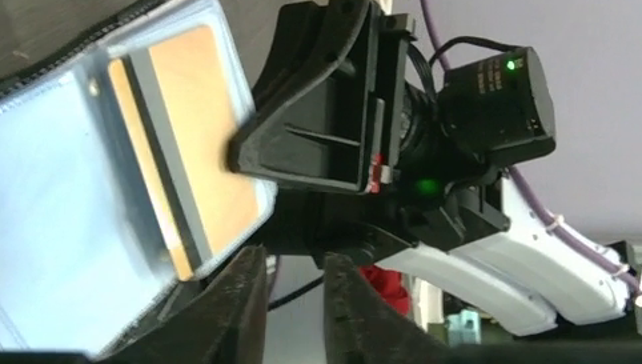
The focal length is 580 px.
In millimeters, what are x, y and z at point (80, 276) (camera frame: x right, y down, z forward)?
(-78, 31, 183)

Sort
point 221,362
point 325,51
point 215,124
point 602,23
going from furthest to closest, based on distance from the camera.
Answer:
point 602,23 → point 325,51 → point 215,124 → point 221,362

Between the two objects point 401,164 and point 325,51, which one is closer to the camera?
point 325,51

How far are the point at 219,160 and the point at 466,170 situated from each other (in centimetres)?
20.6

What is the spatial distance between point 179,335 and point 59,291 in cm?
10.8

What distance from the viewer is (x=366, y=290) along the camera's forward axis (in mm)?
108

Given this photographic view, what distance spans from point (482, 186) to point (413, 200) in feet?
0.185

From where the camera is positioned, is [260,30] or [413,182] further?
[260,30]

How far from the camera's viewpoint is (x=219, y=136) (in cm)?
23.1

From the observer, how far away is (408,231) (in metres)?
0.449

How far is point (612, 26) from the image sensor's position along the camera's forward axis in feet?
2.176

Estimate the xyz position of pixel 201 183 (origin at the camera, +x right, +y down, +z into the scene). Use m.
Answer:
(-0.046, 0.001, 0.222)

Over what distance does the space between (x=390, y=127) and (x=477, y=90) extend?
75 millimetres

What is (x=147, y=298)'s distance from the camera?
0.696ft

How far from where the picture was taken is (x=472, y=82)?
34.6cm

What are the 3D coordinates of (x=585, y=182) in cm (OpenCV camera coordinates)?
(34.9, 0.0, 76.9)

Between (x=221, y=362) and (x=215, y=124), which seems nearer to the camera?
(x=221, y=362)

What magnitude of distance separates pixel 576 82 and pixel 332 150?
20.55 inches

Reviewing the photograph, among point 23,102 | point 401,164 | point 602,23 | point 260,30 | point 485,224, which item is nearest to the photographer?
point 23,102

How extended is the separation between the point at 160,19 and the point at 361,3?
0.395 feet

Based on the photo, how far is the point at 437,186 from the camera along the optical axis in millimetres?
394

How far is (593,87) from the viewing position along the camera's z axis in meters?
0.703

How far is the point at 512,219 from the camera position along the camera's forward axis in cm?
43.3
